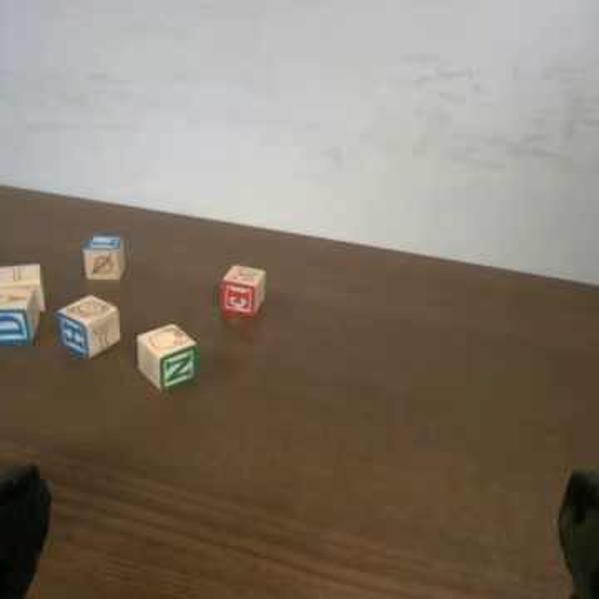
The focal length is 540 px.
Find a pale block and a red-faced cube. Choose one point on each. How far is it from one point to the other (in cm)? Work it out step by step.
Pale block: at (167, 358), depth ≈ 36.0 cm
Red-faced cube: at (245, 280), depth ≈ 45.9 cm
Difference in the image plane ≈ 6.9 cm
Depth difference = 45.9 - 36.0 = 9.9 cm
Distance = sqrt(difference in the image plane^2 + depth difference^2) = sqrt(6.9^2 + 9.9^2) = 12.1 cm
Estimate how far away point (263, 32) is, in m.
0.538
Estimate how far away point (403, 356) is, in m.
0.438
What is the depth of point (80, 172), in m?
0.650
